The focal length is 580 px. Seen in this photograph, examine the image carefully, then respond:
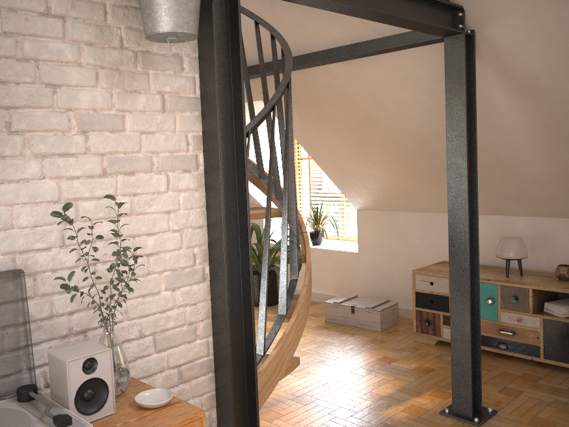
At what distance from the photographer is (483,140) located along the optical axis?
4.35 meters

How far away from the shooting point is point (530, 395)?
13.0 feet

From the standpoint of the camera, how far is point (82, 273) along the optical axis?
1838 millimetres

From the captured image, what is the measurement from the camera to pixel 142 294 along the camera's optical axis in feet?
6.56

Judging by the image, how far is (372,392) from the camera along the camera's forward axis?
4.11m

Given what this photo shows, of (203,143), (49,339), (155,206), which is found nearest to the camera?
(49,339)

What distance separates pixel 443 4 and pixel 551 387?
2.69 meters

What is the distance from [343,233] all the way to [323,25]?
10.3 ft

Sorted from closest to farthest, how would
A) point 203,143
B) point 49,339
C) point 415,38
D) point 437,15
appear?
point 49,339
point 203,143
point 437,15
point 415,38

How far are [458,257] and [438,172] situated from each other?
1.54 meters

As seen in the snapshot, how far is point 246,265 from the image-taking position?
225 cm

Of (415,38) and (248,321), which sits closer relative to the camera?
(248,321)

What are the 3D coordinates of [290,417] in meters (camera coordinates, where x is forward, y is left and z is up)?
(3.75, -0.04, -1.31)

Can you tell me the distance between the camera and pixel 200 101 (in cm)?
215

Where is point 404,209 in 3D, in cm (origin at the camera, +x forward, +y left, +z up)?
(576, -119, 4)

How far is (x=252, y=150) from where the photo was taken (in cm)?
706

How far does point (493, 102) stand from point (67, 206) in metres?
3.19

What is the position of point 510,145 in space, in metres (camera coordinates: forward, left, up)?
(4.27, -1.65, 0.50)

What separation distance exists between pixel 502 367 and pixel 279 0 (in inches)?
126

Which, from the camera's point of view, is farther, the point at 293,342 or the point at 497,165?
the point at 497,165

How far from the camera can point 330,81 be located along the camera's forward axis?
177 inches

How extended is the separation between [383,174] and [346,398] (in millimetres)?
2167

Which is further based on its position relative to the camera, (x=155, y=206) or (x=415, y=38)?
(x=415, y=38)
